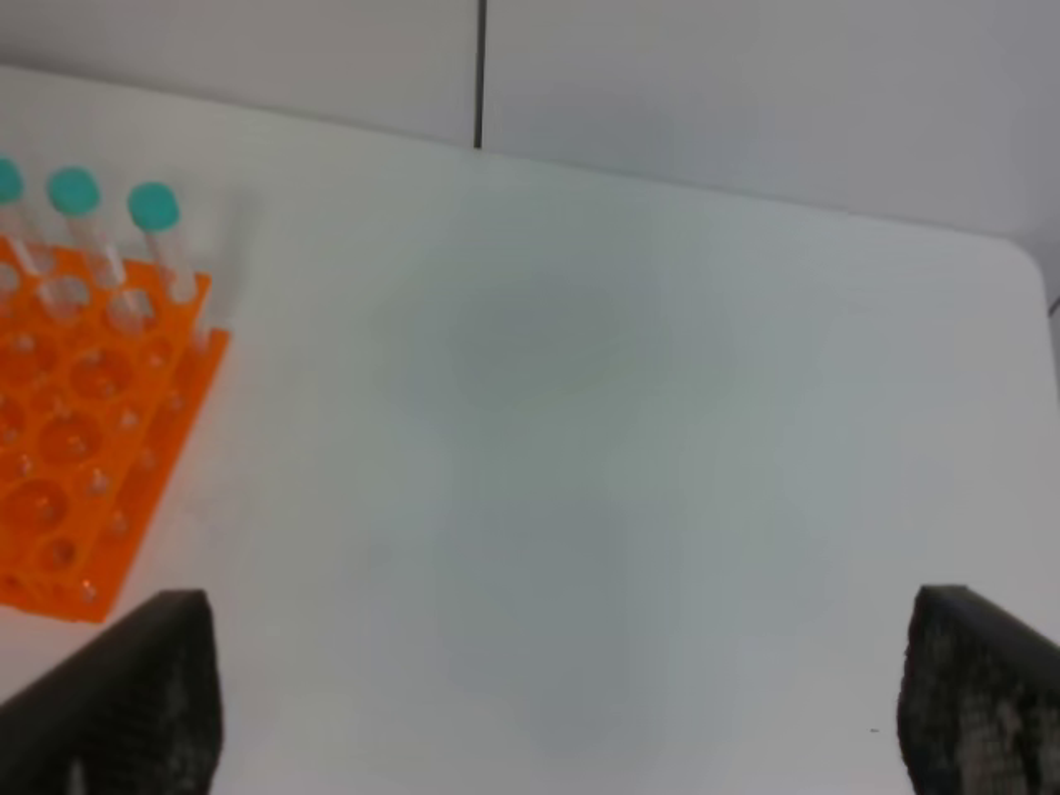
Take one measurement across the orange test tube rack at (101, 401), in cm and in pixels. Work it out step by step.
True size ~ 14.1 cm
Edge pixels: (60, 616), (113, 323)
Apparent size = sqrt((113 - 60)**2 + (616 - 323)**2) = 298 px
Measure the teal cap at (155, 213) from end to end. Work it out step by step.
True size ~ 2.2 cm
Edge pixels: (145, 185), (161, 230)
Apparent size = sqrt((161 - 145)**2 + (230 - 185)**2) = 48 px
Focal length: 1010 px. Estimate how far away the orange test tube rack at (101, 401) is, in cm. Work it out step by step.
Distance = focal length * true size / apparent size = 1010 * 14.1 / 298 = 47.8 cm
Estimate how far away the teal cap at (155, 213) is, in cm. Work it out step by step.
Distance = focal length * true size / apparent size = 1010 * 2.2 / 48 = 46.3 cm
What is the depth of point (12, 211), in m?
0.47
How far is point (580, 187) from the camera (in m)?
0.65
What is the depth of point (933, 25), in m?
0.54
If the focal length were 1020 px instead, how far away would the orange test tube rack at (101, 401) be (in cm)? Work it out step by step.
Distance = focal length * true size / apparent size = 1020 * 14.1 / 298 = 48.3 cm
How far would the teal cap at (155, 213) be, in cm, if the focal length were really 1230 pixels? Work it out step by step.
Distance = focal length * true size / apparent size = 1230 * 2.2 / 48 = 56.4 cm
